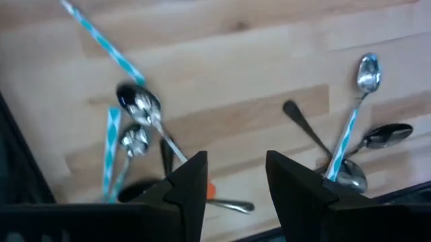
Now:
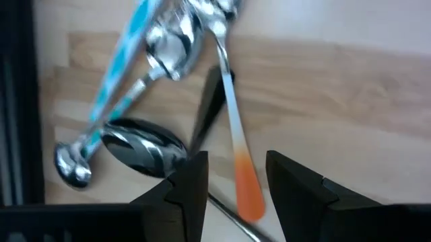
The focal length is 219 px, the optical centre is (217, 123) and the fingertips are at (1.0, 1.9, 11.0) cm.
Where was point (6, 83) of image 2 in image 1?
[33, 195]
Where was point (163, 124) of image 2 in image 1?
[146, 176]
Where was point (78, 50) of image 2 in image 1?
[74, 162]
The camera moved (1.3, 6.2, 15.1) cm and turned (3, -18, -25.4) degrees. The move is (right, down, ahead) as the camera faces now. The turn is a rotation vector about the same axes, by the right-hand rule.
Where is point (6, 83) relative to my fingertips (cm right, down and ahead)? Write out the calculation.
In image 1: (33, 195)
Lens distortion: small
Corrected for the turn = (33, 195) rotated by (-3, 18, 25.4) degrees = (114, 135)
Shift in x = 114 - 6 = 108 px
Pixels from centre = 114 - 217 = -103 px
Depth = (focal length × move right - pixels from centre × move ahead) / shift = (219 × 1.3 - (-103) × 15.1) / 108 = (284.7 - (-1555.3)) / 108 = 1840 / 108 = 17.0 cm
Right of the camera ≈ -16.6 cm
Down from the camera ≈ -3.2 cm
From the fingertips = (right, down, depth) - fingertips = (-16.6, -3.2, 17.0) - (1.0, 1.9, 11.0) = (-17.6, -5.1, 6.0) cm
Between the fingers? no
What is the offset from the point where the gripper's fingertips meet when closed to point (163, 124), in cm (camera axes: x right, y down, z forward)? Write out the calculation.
In image 1: (146, 176)
Lens distortion: small
Corrected for the turn = (146, 176) rotated by (-3, 18, 25.4) degrees = (197, 165)
Shift in y = 165 - 124 = 41 px
Pixels from centre = 165 - 123 = 42 px
Depth = (focal length × move down - pixels from centre × move ahead) / shift = (219 × 6.2 - 42 × 15.1) / 41 = (1357.8 - 634.2) / 41 = 723.6 / 41 = 17.6 cm
Right of the camera = (x - centre x) × depth / focal length = (163 - 217) × 17.6 / 219 = -4.3 cm
Down from the camera = (y - centre y) × depth / focal length = (124 - 123) × 17.6 / 219 = 0.1 cm
From the fingertips = (right, down, depth) - fingertips = (-4.3, 0.1, 17.6) - (1.0, 1.9, 11.0) = (-5.3, -1.8, 6.6) cm
Between the fingers? no
